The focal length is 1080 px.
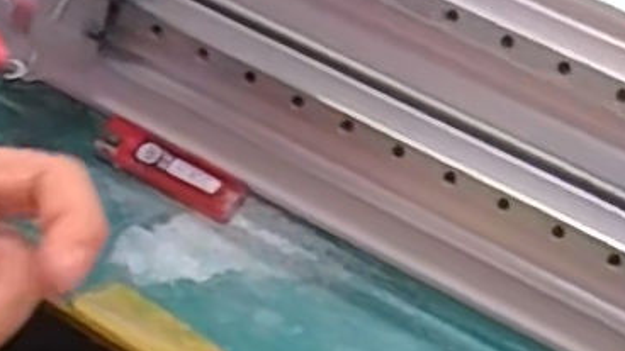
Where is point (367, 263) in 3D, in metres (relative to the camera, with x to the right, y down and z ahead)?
(0.026, 0.042, 0.507)

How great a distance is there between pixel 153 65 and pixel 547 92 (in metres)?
0.188

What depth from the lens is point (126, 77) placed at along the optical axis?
52.6cm

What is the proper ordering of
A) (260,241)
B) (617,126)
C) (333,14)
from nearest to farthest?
(617,126)
(333,14)
(260,241)

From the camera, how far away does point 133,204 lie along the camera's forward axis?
1.744 ft

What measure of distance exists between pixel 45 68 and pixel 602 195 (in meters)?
0.273

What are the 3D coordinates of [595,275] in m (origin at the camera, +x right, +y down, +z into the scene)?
(0.115, 0.041, 0.432)

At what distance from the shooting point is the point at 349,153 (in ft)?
1.569

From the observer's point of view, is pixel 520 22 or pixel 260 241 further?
pixel 260 241

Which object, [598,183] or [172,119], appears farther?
[172,119]

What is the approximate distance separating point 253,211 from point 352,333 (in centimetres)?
8.1

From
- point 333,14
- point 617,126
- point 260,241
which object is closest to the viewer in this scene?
point 617,126

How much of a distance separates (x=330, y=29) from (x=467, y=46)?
0.061 meters

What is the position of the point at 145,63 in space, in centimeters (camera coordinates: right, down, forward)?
(-7.7, -5.1, 51.5)

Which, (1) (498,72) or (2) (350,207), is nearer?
(1) (498,72)

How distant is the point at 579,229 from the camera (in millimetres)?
428

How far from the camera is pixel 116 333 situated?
49.3 cm

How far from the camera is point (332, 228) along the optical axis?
0.516m

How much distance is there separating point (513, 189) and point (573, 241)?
0.032 meters

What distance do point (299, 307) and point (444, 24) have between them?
146 millimetres

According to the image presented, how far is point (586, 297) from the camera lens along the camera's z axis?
44.1cm

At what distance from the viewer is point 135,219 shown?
528mm

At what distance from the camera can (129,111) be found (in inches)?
21.33
